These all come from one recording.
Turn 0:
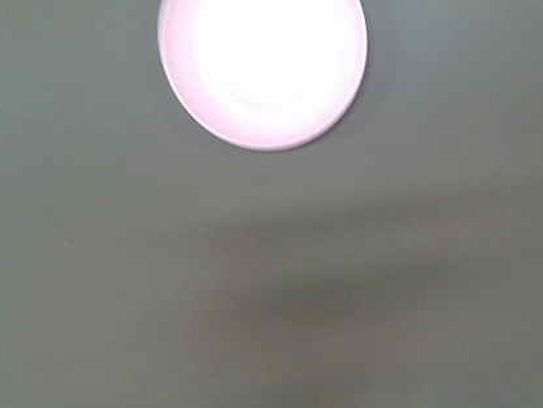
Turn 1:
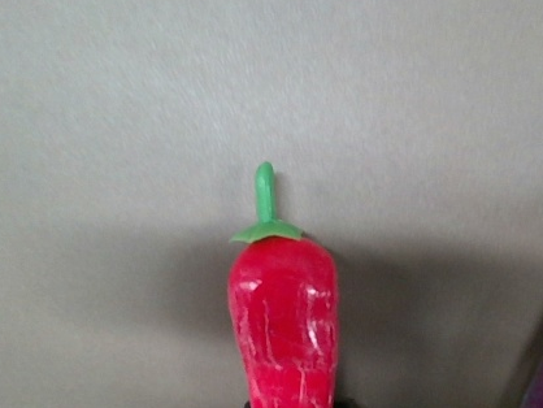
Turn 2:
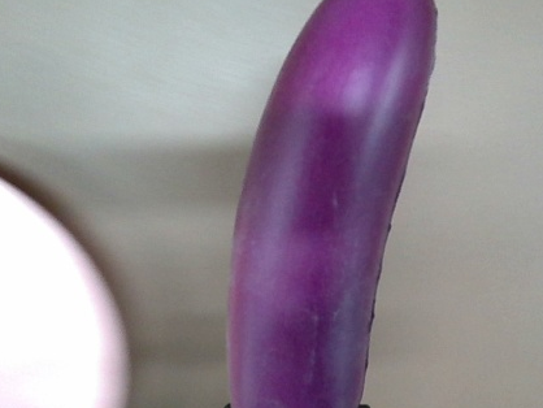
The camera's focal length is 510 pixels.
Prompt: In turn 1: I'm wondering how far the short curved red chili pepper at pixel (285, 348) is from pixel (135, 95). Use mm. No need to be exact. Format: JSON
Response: {"result_mm": 86}

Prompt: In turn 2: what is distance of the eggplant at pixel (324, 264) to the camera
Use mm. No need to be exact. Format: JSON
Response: {"result_mm": 111}

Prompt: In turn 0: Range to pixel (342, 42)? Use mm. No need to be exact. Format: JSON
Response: {"result_mm": 493}

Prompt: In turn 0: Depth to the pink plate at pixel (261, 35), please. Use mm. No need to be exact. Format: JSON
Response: {"result_mm": 505}

